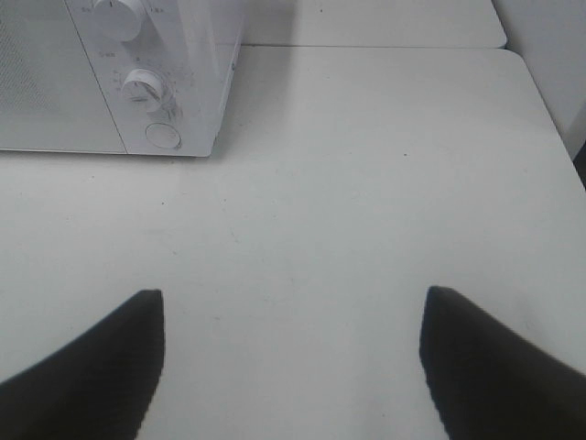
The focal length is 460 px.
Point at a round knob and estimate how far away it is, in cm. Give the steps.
Pixel: (119, 18)
Edges: (94, 21), (144, 21)
Apparent size = 144 − 94 = 50 px
Actual size ≈ 3.8 cm
Depth = focal length × actual size ÷ apparent size = 460 × 3.8 ÷ 50 = 35.0 cm
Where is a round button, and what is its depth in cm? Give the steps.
Pixel: (161, 135)
Edges: (146, 136), (179, 136)
Apparent size = 179 − 146 = 33 px
Actual size ≈ 3.6 cm
Depth = focal length × actual size ÷ apparent size = 460 × 3.6 ÷ 33 = 50.2 cm
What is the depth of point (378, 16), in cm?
71.5
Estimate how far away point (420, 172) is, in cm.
50.4
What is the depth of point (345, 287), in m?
0.413
